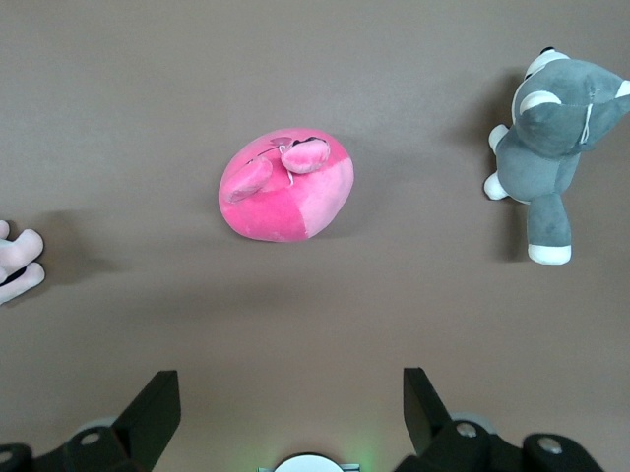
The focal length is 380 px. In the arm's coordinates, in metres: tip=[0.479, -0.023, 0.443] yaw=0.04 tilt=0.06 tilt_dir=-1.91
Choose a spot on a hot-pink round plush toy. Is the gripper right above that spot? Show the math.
Hot-pink round plush toy: at (285, 186)
Going straight down, the gripper lands at: (312, 236)
Error right in the image ≈ -0.027 m
Error up in the image ≈ 0.070 m
Image right, in the arm's axes = (cos(yaw), sin(yaw)) = (cos(0.04), sin(0.04)) = (0.999, 0.040)
Image up, in the arm's axes = (-sin(yaw), cos(yaw)) = (-0.040, 0.999)
Move = error right × image right + error up × image up = -0.027 × (0.999, 0.040) + 0.070 × (-0.040, 0.999) = (-0.030, 0.069) m
Target = tip + move = (0.479, -0.023) + (-0.030, 0.069) = (0.449, 0.046) m
Length of the move = √((-0.030)² + 0.069²) = 0.075 m
Lined up (within 0.02 m)? 0.075 ≥ 0.02, so no
